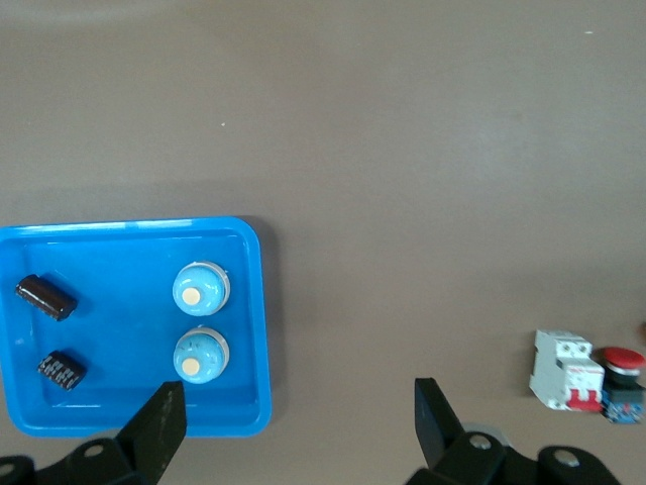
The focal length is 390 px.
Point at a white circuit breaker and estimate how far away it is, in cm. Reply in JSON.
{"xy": [566, 381], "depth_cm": 39.3}
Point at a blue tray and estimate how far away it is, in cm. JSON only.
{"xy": [119, 267], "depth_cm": 47.5}
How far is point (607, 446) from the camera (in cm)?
46.5
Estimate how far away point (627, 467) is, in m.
0.47
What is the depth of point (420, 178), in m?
0.44
